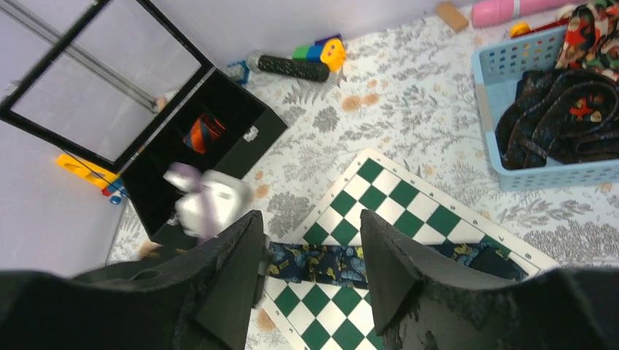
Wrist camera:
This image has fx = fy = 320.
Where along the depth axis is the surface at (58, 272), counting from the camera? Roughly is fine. around 0.74 meters
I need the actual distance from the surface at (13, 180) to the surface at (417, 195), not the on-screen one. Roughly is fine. around 0.83 meters
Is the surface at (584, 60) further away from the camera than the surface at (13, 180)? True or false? false
